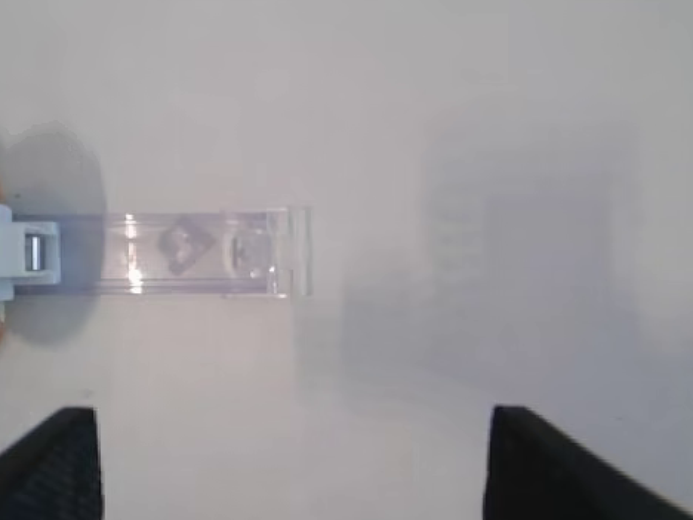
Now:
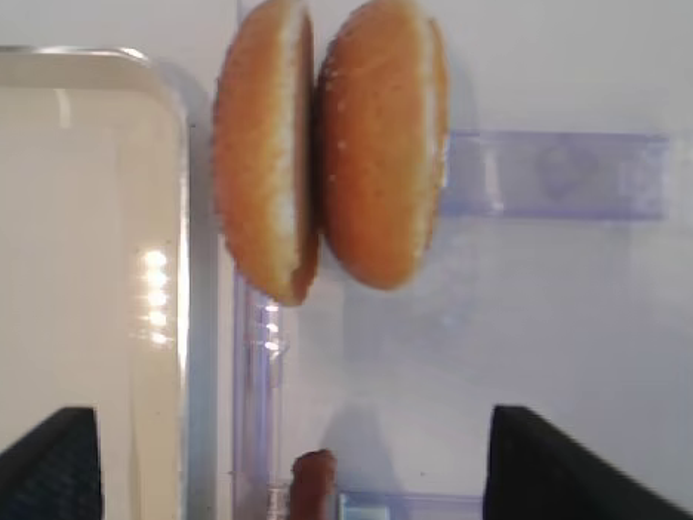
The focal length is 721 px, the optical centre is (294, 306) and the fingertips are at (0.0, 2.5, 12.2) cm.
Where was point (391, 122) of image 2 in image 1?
out of view
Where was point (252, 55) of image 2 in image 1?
out of view
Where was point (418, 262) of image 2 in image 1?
out of view
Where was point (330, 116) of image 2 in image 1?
out of view
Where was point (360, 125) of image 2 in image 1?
out of view
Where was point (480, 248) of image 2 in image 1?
[114, 323]
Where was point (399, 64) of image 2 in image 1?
out of view
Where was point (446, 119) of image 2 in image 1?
out of view
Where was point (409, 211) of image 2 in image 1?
out of view
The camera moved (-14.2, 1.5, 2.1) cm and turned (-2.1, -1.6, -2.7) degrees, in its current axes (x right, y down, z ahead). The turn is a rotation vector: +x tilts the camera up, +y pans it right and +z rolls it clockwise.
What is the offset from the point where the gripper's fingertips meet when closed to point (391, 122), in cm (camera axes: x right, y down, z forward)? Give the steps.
Match in image 1: out of view, so can't triangulate
Depth ≈ 19.6 cm
Right of the camera = (x - centre x) * depth / focal length = (391 - 294) * 19.6 / 721 = 2.6 cm
Down from the camera = (y - centre y) * depth / focal length = (122 - 306) * 19.6 / 721 = -5.0 cm
From the fingertips = (right, down, depth) - fingertips = (2.6, -5.0, 19.6) - (0.0, 2.5, 12.2) = (2.6, -7.5, 7.4) cm
Between the fingers? no
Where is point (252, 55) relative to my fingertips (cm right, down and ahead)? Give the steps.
Match in image 1: out of view, so can't triangulate
Depth ≈ 20.0 cm
Right of the camera = (x - centre x) * depth / focal length = (252 - 294) * 20.0 / 721 = -1.2 cm
Down from the camera = (y - centre y) * depth / focal length = (55 - 306) * 20.0 / 721 = -7.0 cm
From the fingertips = (right, down, depth) - fingertips = (-1.2, -7.0, 20.0) - (0.0, 2.5, 12.2) = (-1.2, -9.5, 7.8) cm
Between the fingers? no
